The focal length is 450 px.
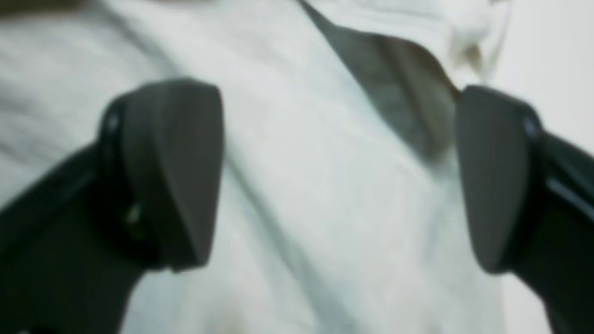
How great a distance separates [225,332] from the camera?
171 mm

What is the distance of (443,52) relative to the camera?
0.153 meters

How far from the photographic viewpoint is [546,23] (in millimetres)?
220

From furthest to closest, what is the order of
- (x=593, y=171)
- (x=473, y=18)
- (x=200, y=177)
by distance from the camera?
1. (x=473, y=18)
2. (x=200, y=177)
3. (x=593, y=171)

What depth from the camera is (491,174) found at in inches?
3.38

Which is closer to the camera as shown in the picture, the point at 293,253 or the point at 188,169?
the point at 188,169

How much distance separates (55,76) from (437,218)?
0.164 metres

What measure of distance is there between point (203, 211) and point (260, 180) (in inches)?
3.44

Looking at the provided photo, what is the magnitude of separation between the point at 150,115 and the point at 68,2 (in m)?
0.137

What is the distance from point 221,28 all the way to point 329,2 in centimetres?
5.0

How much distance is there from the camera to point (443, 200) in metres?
0.191

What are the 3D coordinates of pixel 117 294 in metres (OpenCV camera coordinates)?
(-0.032, 0.023, 0.084)

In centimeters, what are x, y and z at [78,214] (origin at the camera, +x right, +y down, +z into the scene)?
(-3.4, 0.8, 7.5)

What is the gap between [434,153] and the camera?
0.631 feet

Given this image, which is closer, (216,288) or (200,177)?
(200,177)

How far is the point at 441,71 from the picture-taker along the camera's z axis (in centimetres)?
17.6

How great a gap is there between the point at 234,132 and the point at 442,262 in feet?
0.336

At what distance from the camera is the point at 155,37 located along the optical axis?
7.35 inches

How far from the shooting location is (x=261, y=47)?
0.193 m

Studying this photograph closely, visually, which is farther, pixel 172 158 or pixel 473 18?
pixel 473 18

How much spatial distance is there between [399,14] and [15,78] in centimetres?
15.0

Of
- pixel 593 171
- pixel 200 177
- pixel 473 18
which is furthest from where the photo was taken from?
pixel 473 18

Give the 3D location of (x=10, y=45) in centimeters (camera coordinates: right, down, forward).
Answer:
(-10.9, -4.7, 17.9)
